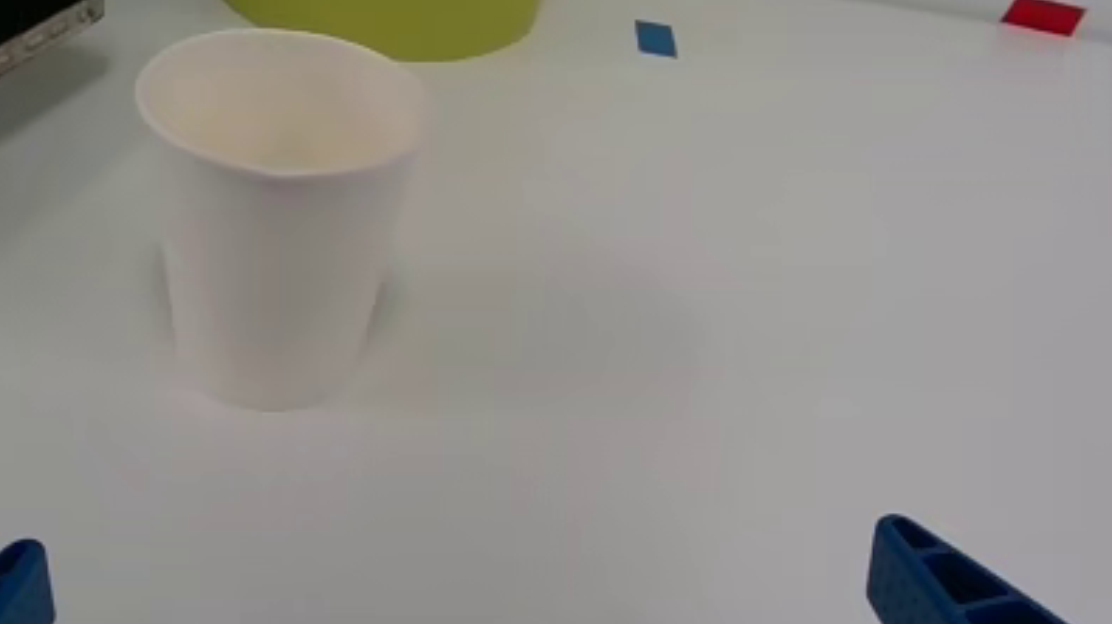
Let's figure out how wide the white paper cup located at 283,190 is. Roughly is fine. approx. 6 cm
